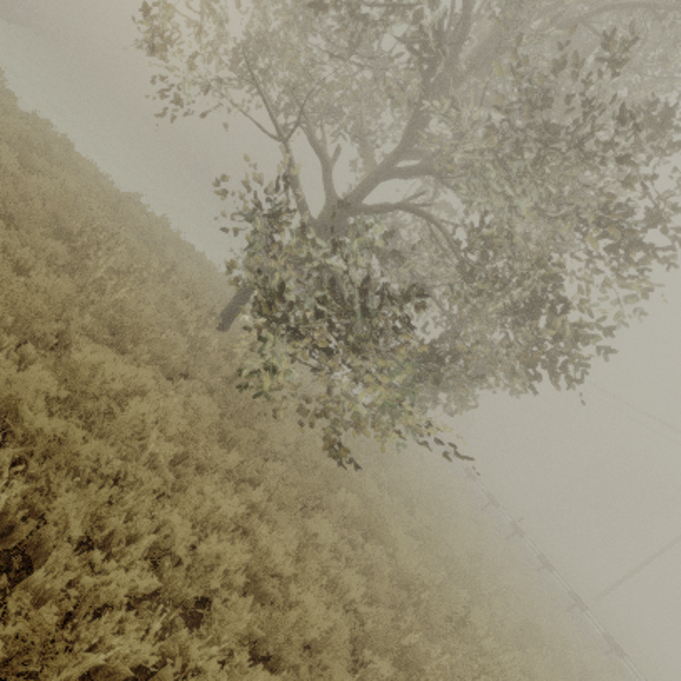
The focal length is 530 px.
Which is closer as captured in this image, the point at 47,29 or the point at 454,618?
the point at 454,618

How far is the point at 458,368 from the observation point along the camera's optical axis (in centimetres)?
1385

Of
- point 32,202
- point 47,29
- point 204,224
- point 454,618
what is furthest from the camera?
point 47,29

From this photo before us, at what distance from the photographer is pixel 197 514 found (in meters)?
5.22

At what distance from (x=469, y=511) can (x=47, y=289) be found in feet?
65.5

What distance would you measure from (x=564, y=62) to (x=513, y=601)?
13.0m

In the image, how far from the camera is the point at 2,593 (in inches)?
129

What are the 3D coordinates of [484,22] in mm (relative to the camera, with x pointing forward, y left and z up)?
(13124, -3132, 7103)

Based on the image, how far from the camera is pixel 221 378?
32.1 feet

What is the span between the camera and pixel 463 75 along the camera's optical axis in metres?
11.9

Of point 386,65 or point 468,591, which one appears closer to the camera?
point 468,591

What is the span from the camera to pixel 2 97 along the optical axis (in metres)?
12.6

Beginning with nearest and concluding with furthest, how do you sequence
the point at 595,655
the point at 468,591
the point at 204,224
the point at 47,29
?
the point at 468,591
the point at 595,655
the point at 204,224
the point at 47,29

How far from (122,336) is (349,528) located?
505cm

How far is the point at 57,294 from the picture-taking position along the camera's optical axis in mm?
6429

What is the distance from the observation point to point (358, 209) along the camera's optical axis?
11.7 metres

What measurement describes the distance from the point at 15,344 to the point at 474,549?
541 inches

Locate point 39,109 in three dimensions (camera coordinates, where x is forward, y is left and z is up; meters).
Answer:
(20.00, 11.64, 8.81)

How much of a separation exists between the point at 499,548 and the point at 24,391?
65.6ft

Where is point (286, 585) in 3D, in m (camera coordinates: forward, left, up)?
(5.87, 0.64, -2.81)

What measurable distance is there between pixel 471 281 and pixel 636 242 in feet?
7.61

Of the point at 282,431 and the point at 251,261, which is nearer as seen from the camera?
the point at 251,261
